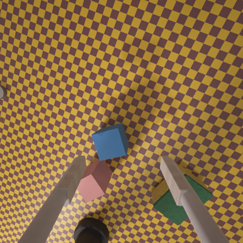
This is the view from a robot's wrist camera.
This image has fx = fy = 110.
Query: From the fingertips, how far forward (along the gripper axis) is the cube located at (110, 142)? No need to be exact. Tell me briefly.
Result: The cube located at (110, 142): 61 millimeters.
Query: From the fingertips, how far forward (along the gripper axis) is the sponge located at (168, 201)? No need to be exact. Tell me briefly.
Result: The sponge located at (168, 201): 43 millimeters.
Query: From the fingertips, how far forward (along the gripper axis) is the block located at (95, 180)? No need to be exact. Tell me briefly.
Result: The block located at (95, 180): 44 millimeters.
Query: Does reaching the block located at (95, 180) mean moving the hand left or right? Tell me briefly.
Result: From what I can see, left.
